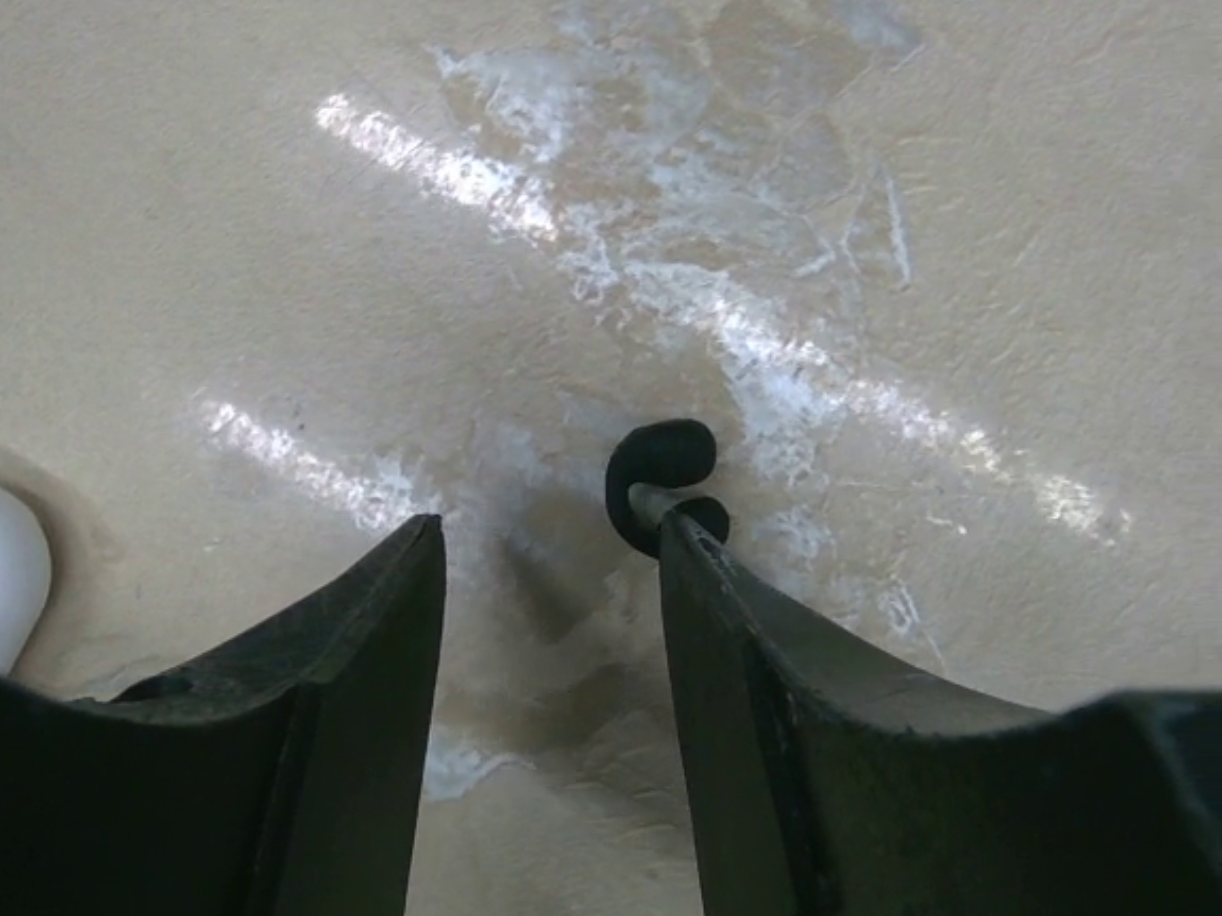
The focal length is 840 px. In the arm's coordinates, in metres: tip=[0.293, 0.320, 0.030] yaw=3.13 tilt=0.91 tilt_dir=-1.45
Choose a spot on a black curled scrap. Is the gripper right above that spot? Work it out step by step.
Black curled scrap: at (672, 453)
Where the gripper would land: (566, 526)
Gap right in the image ≈ 0.021 m
Gap up in the image ≈ 0.015 m
Image right, in the arm's axes = (cos(yaw), sin(yaw)) = (cos(3.13), sin(3.13)) = (-1.000, 0.012)
Image up, in the arm's axes = (-sin(yaw), cos(yaw)) = (-0.012, -1.000)
Move = gap right * image right + gap up * image up = 0.021 * (-1.000, 0.012) + 0.015 * (-0.012, -1.000) = (-0.021, -0.015) m
Target = tip + move = (0.293, 0.320) + (-0.021, -0.015) = (0.272, 0.305) m
Length of the move = sqrt((-0.021)^2 + (-0.015)^2) = 0.026 m
Lined up (within 0.02 m)? 0.026 >= 0.02, so no
